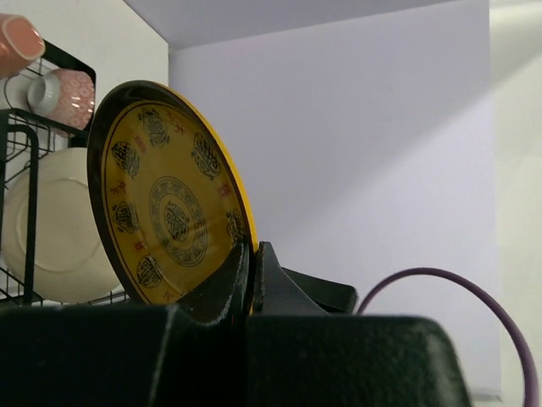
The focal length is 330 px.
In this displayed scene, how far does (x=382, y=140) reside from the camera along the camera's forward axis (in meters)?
0.876

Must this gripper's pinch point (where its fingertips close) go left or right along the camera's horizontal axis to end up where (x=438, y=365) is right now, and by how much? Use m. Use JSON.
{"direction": "right", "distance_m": 0.021}

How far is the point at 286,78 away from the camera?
0.950 meters

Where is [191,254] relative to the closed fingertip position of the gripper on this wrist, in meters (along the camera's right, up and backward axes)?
(-0.038, -0.010, -0.037)

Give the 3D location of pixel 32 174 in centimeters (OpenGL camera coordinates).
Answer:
(-20.2, 2.7, -27.9)

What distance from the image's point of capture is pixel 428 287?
83.7 cm

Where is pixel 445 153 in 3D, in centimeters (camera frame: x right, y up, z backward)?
(44.5, 13.1, -83.3)

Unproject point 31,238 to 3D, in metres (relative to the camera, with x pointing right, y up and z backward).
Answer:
(-0.200, -0.028, -0.276)

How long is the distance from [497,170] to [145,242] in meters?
0.913

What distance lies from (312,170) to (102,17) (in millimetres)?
619

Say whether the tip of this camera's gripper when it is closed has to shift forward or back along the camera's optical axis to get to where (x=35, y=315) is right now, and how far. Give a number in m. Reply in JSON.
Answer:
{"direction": "back", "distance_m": 0.116}

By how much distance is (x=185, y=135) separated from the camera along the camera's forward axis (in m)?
0.163

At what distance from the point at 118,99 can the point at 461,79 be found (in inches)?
35.36

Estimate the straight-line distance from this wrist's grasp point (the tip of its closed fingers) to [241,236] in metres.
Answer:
0.008

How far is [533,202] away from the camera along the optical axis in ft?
2.683

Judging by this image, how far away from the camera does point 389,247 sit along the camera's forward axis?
33.94 inches

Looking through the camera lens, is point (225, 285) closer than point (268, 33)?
Yes

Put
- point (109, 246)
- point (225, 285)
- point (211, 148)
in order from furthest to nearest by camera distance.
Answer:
point (109, 246), point (211, 148), point (225, 285)

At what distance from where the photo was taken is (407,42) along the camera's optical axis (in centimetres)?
86.3

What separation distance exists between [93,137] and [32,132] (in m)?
0.128

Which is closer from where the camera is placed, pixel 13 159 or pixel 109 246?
pixel 109 246

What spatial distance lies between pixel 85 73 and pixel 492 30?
0.947m

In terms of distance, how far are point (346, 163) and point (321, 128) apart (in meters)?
0.121

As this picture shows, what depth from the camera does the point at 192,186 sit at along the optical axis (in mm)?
172

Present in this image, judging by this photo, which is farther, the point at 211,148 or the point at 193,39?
the point at 193,39

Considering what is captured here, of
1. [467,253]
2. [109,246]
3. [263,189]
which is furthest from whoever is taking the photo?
[263,189]

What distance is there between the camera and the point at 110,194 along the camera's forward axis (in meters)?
0.216
